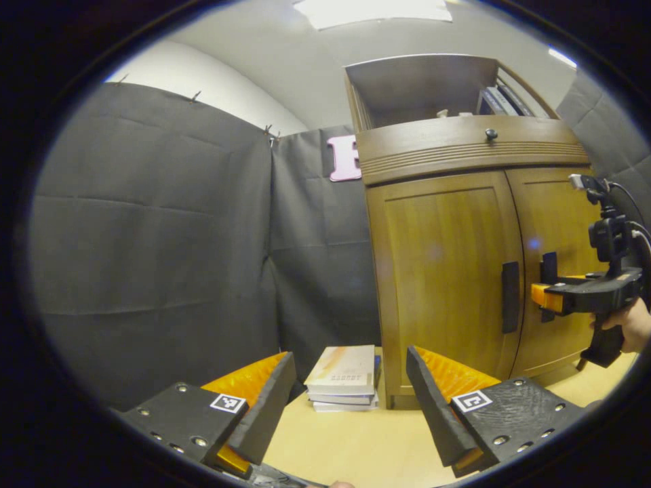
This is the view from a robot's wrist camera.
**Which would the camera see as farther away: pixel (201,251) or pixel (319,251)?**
pixel (319,251)

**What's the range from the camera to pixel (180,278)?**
66.3 cm

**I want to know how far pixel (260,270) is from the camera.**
99.5 cm

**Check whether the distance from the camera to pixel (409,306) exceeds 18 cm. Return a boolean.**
true

